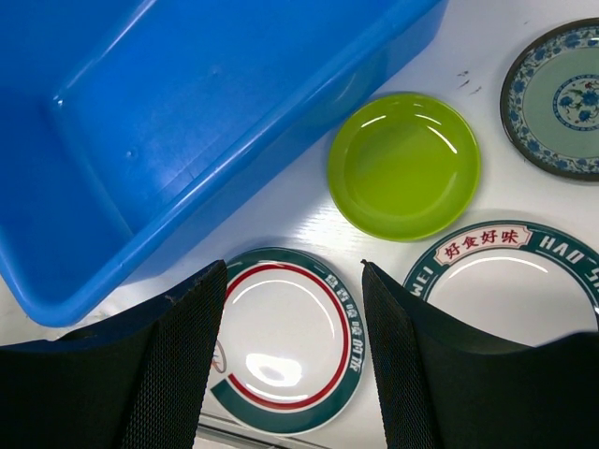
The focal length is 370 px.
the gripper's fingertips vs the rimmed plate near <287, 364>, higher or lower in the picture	Higher.
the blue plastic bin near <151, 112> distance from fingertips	41.4 cm.
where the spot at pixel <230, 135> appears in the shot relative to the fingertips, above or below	Above.
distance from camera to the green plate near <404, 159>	38.1 cm.
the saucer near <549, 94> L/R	Right.
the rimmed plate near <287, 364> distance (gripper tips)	29.1 cm.
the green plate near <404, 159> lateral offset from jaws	10.5 cm to the right.
